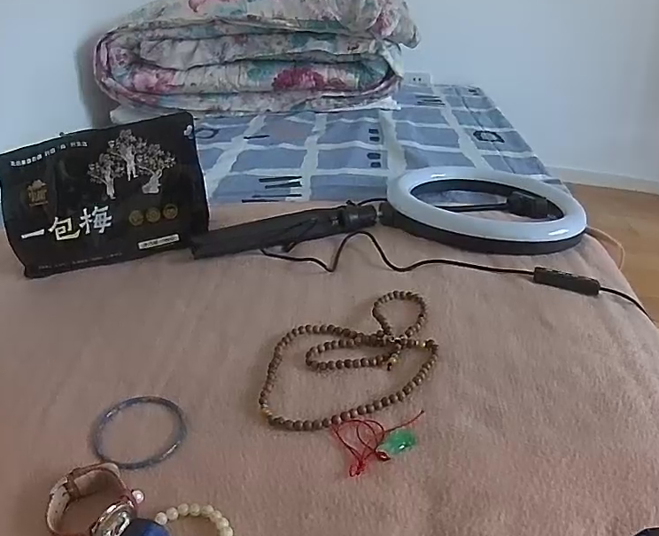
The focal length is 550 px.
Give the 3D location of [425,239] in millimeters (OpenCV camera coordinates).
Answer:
(107, -33, 606)

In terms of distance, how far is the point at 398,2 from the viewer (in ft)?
3.85

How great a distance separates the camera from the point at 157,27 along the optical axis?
1.12 m

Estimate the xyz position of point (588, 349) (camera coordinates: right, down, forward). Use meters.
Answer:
(0.218, 0.064, 0.419)

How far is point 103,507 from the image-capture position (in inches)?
11.85

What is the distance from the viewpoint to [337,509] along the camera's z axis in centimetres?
29.7

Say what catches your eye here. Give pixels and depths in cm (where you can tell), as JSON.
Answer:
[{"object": "necklace", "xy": [354, 361]}, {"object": "bangle", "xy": [139, 430]}, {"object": "watch", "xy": [93, 508], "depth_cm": 30.0}]

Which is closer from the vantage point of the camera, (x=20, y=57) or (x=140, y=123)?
(x=140, y=123)

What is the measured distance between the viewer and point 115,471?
307 mm

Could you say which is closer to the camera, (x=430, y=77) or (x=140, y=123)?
(x=140, y=123)

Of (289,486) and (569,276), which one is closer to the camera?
(289,486)

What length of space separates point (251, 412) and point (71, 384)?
164mm

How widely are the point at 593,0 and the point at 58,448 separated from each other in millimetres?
1788

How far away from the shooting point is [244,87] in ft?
3.97

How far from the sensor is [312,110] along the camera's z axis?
1234 mm

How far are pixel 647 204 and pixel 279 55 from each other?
4.185 ft

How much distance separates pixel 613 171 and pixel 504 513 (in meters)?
1.74

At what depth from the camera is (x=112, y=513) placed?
11.18 inches
